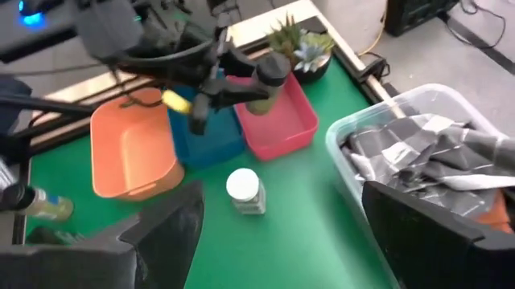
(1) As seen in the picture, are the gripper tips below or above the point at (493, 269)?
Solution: The gripper tips appear above the point at (493, 269) in the picture.
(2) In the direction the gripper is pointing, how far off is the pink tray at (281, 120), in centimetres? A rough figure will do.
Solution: About 43 cm.
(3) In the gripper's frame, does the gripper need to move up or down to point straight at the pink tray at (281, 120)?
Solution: Go down.
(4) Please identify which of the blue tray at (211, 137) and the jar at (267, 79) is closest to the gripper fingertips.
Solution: Should be the jar.
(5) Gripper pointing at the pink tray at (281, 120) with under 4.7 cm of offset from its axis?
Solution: No.
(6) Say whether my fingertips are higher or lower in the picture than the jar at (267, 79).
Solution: In the picture, the fingertips appear lower than the jar at (267, 79).
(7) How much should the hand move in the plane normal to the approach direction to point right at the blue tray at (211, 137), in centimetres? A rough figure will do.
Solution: Move the gripper 11 cm to the left and 12 cm down.
